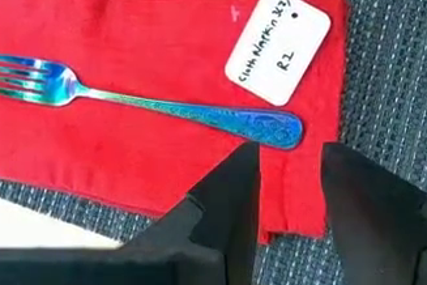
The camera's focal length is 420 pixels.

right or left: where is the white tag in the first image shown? Right
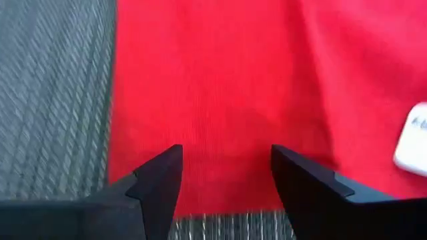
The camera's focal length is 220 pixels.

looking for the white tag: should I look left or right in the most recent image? Right
